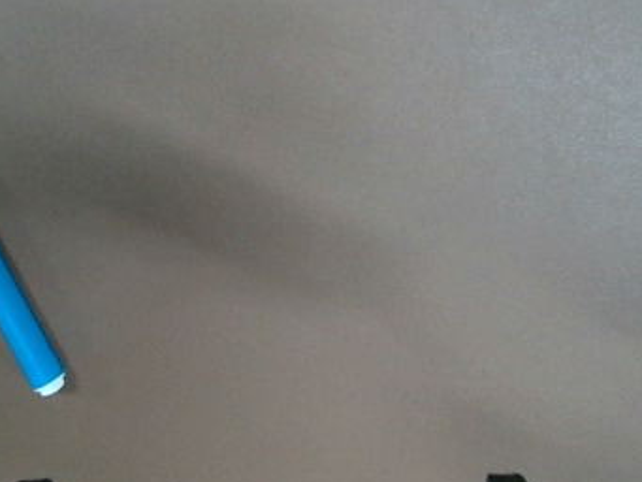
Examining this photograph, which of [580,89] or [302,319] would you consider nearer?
[580,89]

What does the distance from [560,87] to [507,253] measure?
72mm

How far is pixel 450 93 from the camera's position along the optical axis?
295 mm

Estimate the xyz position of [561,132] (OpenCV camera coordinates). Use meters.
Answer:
(0.098, -0.044, 0.296)

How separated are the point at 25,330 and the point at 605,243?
0.833 ft

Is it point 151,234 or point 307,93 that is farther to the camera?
point 151,234

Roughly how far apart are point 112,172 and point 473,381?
183 mm

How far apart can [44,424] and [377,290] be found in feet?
0.562

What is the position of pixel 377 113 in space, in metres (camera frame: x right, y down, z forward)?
(0.023, -0.052, 0.299)

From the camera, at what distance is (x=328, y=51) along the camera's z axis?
0.964ft

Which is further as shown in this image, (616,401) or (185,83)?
(616,401)

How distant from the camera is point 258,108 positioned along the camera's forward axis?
30.1cm

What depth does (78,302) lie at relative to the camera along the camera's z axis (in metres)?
0.329

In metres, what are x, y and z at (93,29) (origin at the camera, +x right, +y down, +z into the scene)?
(-0.094, -0.087, 0.298)

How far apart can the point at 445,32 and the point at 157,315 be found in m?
0.174

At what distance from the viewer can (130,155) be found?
310 millimetres

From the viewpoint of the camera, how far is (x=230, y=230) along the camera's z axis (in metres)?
0.316

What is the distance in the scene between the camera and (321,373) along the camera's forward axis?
330 mm

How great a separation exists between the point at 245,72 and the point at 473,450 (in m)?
0.197

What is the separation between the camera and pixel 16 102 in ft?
1.009

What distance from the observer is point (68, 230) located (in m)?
0.321
